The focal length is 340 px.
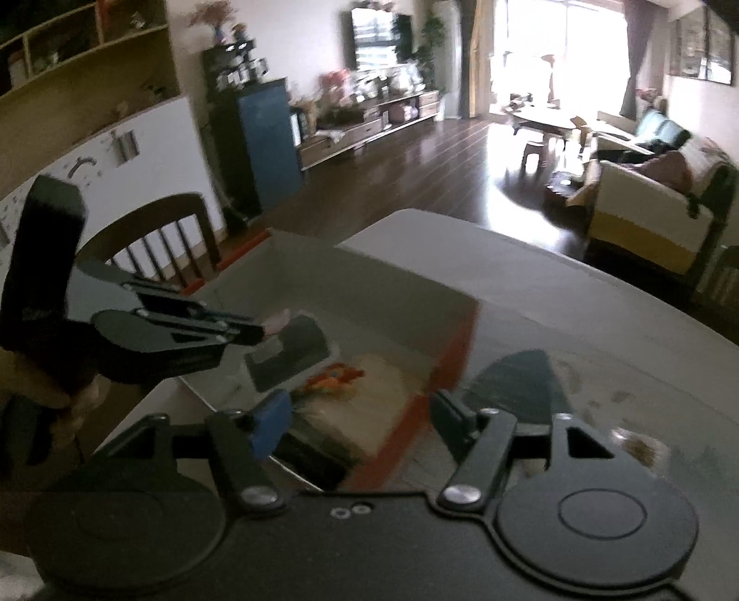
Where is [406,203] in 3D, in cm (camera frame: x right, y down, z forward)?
(29.9, -78.6, 225.8)

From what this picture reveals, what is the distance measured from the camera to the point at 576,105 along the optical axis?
310.8cm

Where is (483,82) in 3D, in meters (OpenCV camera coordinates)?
(1.648, -3.226, 3.685)

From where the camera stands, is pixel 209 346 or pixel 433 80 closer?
pixel 209 346

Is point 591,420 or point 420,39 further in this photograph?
point 420,39

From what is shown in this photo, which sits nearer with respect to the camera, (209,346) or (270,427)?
(270,427)

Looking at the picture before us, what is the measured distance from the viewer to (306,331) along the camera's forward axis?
14.30 inches

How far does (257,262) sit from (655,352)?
0.569 m

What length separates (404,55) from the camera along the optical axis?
10.437 ft

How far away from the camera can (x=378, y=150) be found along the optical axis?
3108 mm

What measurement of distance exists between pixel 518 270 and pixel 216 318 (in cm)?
44.3

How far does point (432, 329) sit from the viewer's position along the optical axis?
358 millimetres

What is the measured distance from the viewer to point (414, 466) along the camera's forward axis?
304 millimetres

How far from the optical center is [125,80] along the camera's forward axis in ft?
4.146

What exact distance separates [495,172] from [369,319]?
110.60 inches

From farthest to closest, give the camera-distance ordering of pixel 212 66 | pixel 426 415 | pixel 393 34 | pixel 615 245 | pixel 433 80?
pixel 433 80, pixel 393 34, pixel 212 66, pixel 615 245, pixel 426 415

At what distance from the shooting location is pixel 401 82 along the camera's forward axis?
304.1 centimetres

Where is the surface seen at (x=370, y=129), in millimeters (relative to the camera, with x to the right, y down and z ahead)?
(65, -1733, 2818)

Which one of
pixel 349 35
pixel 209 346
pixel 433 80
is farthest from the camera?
pixel 433 80

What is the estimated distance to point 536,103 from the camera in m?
2.979

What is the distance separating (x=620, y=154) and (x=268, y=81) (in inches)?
94.56

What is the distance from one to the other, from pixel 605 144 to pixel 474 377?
2489 millimetres

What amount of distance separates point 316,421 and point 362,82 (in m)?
3.494
